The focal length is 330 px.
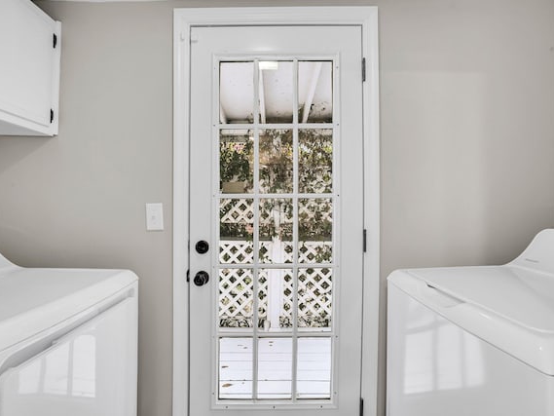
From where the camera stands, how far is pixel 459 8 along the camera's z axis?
5.05 feet

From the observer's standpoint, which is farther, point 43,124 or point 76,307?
point 43,124

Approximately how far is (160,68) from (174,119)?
0.25 meters

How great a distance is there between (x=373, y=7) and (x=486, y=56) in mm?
573

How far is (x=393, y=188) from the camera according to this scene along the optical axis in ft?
5.05

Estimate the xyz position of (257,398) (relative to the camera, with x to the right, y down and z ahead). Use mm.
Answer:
(-90, 882, 1533)

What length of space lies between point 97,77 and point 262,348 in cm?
147

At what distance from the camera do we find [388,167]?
1.54 meters

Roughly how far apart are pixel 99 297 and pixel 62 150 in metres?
0.82

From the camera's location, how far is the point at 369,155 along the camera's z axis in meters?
1.53

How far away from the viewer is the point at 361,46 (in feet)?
5.05

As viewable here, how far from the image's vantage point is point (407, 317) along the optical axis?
117cm

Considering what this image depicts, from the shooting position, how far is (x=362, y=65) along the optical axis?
5.05 feet

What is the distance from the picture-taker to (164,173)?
5.05ft

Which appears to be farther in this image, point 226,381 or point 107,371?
point 226,381

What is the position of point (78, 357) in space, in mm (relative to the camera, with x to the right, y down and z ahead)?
(-571, 429, 954)

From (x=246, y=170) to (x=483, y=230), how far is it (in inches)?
44.7

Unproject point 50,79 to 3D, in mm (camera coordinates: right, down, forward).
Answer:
(-1022, -579, 1494)

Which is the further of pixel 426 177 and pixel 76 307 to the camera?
pixel 426 177

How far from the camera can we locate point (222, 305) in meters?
1.55

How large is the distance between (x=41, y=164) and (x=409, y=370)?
1781 millimetres
